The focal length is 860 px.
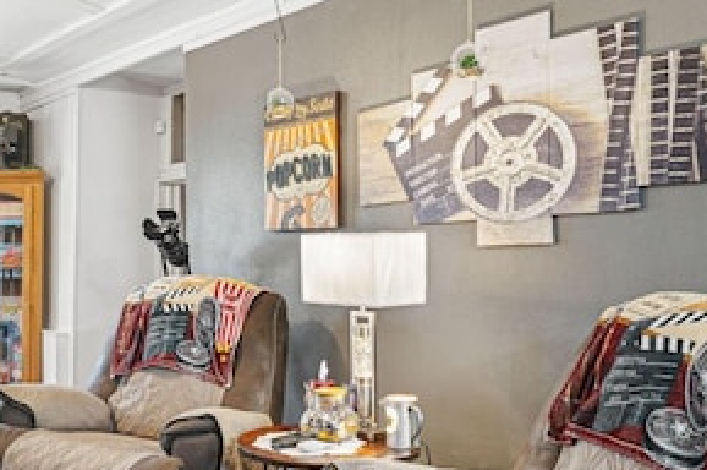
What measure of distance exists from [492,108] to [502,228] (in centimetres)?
42

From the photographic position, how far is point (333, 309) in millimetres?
3754

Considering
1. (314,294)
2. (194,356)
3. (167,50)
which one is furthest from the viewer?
(167,50)

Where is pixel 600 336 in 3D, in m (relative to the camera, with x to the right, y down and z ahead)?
(0.63, 0.27, 2.39)

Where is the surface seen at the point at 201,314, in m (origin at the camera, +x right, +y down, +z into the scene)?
(-0.65, 0.34, 3.61)

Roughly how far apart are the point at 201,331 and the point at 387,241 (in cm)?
111

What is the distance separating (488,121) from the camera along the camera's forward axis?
3135 millimetres

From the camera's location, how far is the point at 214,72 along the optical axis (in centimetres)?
445

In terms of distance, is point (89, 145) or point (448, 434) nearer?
point (448, 434)

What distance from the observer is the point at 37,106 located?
6.05 m

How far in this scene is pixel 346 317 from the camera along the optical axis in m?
3.69

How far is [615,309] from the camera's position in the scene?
7.99 feet

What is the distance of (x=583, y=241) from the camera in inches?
114

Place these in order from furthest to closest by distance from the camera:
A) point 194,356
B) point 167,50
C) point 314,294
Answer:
point 167,50 → point 194,356 → point 314,294

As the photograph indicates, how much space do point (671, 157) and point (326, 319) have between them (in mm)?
1634

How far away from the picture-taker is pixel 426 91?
11.1 feet

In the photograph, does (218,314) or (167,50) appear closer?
(218,314)

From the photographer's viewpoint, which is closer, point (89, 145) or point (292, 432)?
point (292, 432)

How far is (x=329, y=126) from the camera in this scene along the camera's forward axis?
3745 mm

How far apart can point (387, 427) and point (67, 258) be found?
10.9 feet

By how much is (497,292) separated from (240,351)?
105 centimetres

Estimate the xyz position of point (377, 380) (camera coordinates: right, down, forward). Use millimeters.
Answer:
(88, 591, 3544)

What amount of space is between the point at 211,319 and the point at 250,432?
0.70 meters
